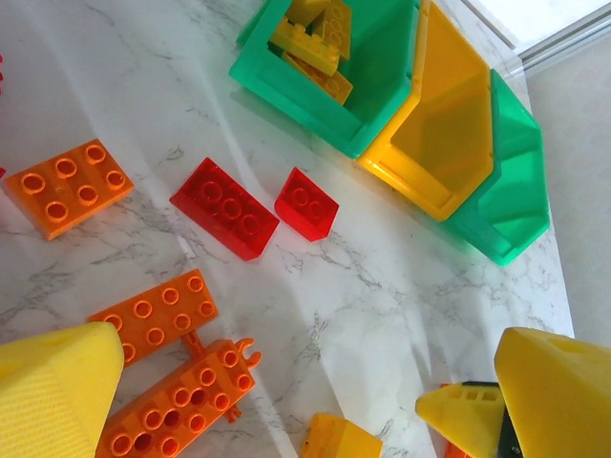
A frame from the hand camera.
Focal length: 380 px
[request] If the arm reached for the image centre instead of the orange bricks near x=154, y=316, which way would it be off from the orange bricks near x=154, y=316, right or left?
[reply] Right
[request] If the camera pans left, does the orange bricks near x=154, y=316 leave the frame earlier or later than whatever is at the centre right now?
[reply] Later
